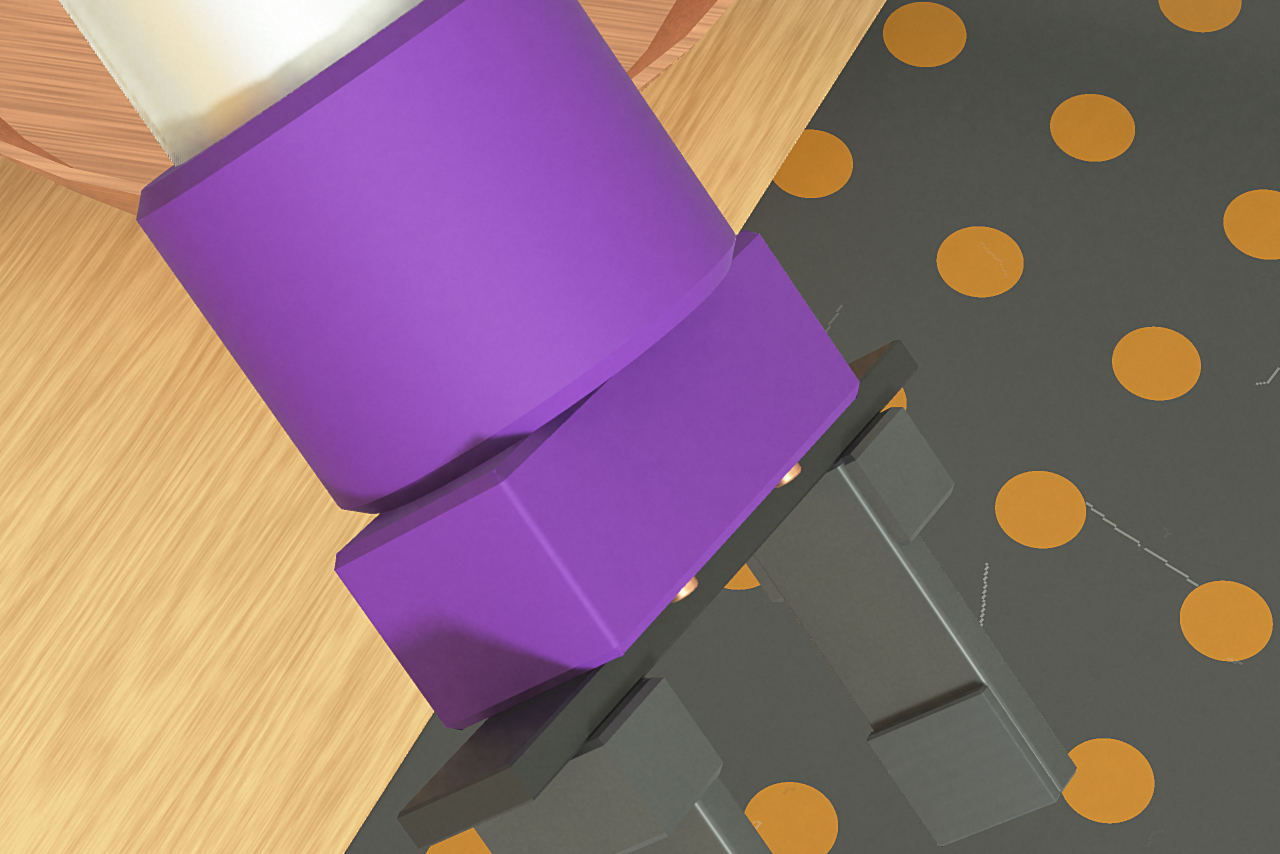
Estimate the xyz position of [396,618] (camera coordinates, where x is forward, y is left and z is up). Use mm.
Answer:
(499, 33, -26)

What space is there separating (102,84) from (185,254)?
343mm

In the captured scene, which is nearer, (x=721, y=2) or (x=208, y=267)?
(x=208, y=267)

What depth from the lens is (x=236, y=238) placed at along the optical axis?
0.488m

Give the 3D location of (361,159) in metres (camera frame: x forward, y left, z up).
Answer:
(0.479, 0.037, 0.035)

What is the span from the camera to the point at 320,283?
48.5cm

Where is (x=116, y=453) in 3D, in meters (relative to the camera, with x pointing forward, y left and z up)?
(0.782, 0.112, -0.006)

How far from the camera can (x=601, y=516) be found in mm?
490

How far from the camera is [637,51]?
834mm

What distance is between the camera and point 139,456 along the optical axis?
78.1cm

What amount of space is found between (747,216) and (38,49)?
0.169m

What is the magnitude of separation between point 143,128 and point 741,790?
0.696 ft

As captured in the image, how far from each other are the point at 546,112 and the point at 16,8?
0.383 meters

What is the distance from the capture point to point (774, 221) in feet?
2.669

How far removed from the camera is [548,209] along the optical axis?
48.5 cm

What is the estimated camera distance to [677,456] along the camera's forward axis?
50.6cm

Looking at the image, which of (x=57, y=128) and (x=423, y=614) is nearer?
(x=423, y=614)

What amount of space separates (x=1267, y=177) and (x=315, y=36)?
14.97 inches

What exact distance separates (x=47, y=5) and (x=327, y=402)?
0.374 metres

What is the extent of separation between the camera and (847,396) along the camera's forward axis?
53.9 cm
